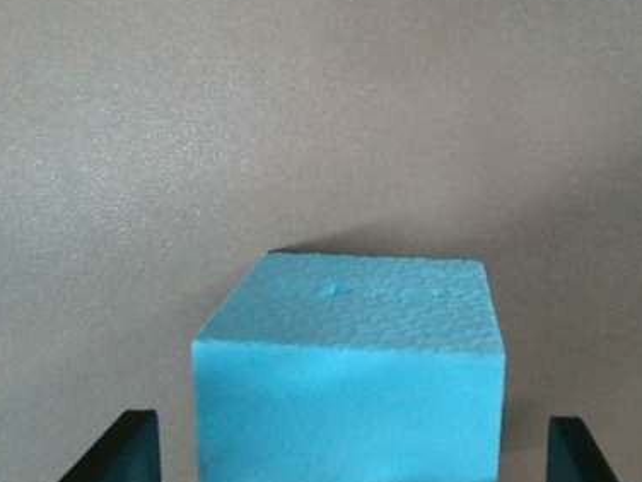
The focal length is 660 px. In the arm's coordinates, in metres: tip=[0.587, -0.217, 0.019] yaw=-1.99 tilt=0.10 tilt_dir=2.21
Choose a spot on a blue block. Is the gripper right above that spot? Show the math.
Blue block: pixel (350, 371)
Where the gripper would land: (354, 450)
Error right in the image ≈ 0.004 m
Error up in the image ≈ 0.037 m
Image right, in the arm's axes = (cos(yaw), sin(yaw)) = (cos(-1.99), sin(-1.99)) = (-0.407, -0.913)
Image up, in the arm's axes = (-sin(yaw), cos(yaw)) = (0.913, -0.407)
Move = error right × image right + error up × image up = 0.004 × (-0.407, -0.913) + 0.037 × (0.913, -0.407) = (0.032, -0.019) m
Target = tip + move = (0.587, -0.217) + (0.032, -0.019) = (0.619, -0.236) m
Distance to move = √(0.032² + (-0.019)²) = 0.037 m
Lined up (within 0.02 m)? 0.037 ≥ 0.02, so no
